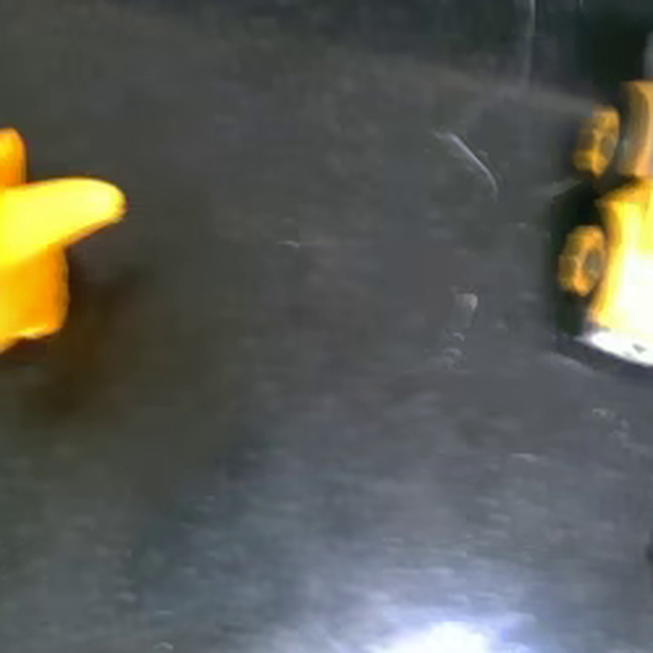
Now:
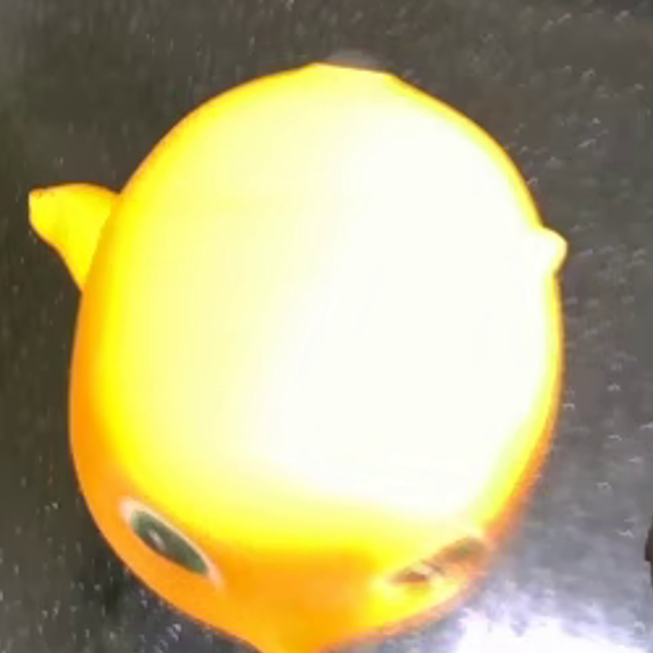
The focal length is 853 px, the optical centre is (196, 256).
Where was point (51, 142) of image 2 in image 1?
out of view
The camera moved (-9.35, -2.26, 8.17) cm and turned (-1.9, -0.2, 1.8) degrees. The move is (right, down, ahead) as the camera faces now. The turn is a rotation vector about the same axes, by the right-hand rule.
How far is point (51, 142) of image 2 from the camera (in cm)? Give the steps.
In image 1: out of view, so can't triangulate
Depth ≈ 23.8 cm
